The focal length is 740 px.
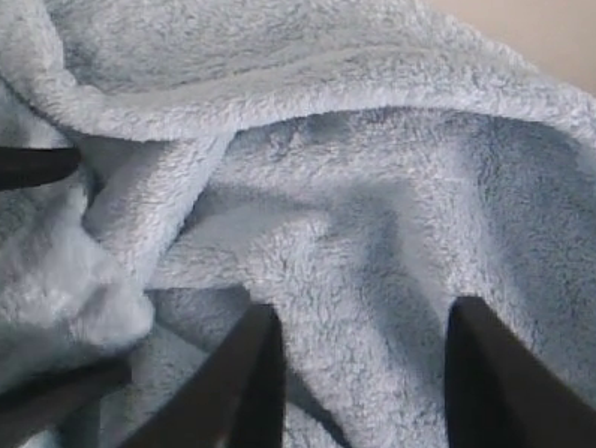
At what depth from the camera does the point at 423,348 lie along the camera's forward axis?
0.681 ft

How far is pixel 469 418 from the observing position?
0.286ft

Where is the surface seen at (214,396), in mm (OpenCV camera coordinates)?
(-9, 20, 89)

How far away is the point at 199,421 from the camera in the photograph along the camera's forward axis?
0.084 metres

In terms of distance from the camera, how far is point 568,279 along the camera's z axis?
0.650 feet

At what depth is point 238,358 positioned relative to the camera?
0.322 feet

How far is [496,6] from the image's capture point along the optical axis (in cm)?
21.0

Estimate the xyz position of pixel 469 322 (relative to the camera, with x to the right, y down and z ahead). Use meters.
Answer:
(0.024, 0.014, 0.105)

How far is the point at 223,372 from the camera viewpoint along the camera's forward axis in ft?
0.311

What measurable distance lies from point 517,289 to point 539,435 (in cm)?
12.7

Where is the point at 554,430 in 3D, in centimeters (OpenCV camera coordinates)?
(2.8, 2.2, 8.0)

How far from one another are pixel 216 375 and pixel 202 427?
0.040 feet

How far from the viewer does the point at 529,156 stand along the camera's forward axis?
0.662 feet

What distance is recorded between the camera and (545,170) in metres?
0.200

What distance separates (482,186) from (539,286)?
31 millimetres
